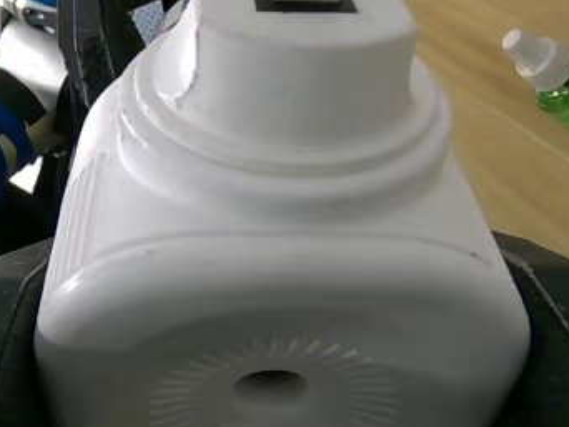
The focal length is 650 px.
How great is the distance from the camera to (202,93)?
0.213ft

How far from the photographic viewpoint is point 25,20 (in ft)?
0.974

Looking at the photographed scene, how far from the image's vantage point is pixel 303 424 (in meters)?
0.083

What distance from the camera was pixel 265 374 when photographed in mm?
79

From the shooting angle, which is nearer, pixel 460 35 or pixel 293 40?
pixel 293 40

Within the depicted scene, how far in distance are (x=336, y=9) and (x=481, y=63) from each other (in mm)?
551

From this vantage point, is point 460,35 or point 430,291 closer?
point 430,291

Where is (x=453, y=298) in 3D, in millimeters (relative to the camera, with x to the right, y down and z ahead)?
(16, 8, 67)

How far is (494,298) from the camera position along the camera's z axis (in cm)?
6.9

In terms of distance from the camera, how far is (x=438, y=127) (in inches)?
2.88

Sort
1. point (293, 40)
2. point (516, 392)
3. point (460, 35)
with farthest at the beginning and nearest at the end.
point (460, 35)
point (516, 392)
point (293, 40)

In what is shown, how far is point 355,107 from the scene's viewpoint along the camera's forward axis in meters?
0.065

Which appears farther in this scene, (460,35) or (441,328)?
(460,35)

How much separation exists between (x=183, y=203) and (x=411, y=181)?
0.023 m

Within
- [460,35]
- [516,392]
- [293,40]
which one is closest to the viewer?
[293,40]

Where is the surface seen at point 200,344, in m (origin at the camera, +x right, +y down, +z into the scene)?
(-0.009, 0.014, 0.068)

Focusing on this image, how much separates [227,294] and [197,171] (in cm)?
1.3

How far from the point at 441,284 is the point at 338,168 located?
0.015 meters

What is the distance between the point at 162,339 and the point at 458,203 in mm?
35

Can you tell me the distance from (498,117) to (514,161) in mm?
51

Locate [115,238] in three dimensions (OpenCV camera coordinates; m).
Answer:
(-0.017, 0.003, 0.065)

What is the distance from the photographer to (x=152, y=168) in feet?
0.223

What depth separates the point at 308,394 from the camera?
7.8cm
